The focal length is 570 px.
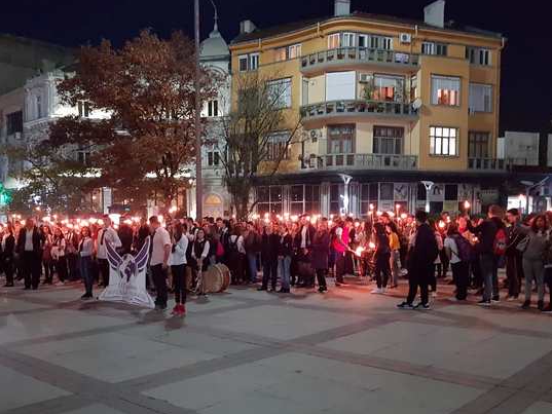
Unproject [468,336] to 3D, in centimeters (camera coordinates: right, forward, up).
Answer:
(305, 900, -206)

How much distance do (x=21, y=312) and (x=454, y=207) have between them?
31.6m

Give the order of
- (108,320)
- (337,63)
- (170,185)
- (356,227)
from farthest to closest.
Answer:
(337,63), (170,185), (356,227), (108,320)

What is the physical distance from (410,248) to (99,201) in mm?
32223

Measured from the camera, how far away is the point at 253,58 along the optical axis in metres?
41.0

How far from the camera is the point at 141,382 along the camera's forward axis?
22.2ft

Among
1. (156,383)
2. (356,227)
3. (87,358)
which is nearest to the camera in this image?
(156,383)

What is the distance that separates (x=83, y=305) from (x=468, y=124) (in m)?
33.3

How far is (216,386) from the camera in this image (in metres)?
6.57

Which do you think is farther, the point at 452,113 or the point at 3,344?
the point at 452,113

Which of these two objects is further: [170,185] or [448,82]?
[448,82]

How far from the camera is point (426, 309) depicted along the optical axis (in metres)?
11.4

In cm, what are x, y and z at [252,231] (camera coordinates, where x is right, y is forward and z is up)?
(-68, 1622, -71)

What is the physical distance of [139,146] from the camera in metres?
21.2

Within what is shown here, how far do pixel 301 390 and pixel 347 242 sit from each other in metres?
10.5

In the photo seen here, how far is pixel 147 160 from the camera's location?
70.5 ft

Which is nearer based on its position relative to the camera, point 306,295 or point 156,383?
point 156,383

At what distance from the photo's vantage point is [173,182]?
2378 cm

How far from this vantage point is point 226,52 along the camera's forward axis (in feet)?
148

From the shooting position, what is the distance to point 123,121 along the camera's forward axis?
22883mm

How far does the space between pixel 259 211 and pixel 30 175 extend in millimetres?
15879

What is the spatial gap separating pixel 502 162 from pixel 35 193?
30683 mm

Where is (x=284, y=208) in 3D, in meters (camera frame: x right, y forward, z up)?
(0.57, 39.28, -0.07)
